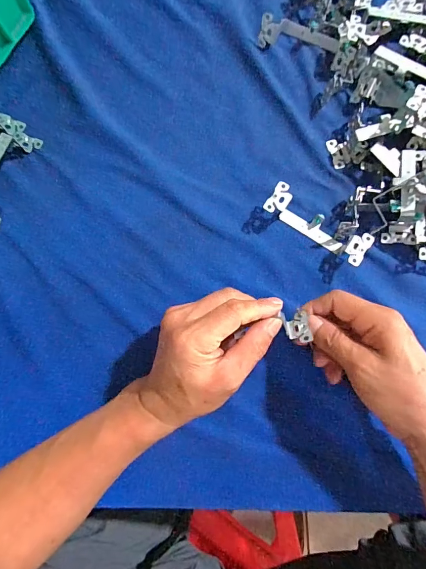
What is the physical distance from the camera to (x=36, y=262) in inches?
14.27

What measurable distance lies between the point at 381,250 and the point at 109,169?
0.979 ft

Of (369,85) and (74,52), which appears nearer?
(369,85)

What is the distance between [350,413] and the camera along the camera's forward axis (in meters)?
0.334

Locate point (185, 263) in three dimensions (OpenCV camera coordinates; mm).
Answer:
(-29, -21, 360)

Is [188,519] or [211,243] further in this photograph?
[188,519]

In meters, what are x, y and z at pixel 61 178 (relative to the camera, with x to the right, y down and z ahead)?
(-0.161, -0.113, 0.376)

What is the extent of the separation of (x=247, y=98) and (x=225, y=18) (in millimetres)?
103

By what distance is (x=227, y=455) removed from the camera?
33.6 centimetres

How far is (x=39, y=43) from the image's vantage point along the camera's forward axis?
0.401 m

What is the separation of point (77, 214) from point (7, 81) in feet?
0.584

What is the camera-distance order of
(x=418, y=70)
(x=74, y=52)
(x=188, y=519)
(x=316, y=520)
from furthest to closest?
(x=316, y=520) > (x=188, y=519) > (x=74, y=52) > (x=418, y=70)

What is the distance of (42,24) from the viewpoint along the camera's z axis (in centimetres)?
40.3

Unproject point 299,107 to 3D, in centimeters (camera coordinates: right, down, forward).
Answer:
(9.4, -19.2, 38.0)

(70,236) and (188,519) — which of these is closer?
(70,236)

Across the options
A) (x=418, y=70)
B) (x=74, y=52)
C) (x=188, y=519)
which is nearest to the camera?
(x=418, y=70)

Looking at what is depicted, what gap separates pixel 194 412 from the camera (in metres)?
0.274

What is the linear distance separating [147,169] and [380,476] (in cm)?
38.2

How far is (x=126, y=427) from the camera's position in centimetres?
28.0

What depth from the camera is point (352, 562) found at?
0.378 metres

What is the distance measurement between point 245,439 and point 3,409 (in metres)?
0.234

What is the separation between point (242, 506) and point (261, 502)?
18 millimetres

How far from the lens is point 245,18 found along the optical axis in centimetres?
39.8
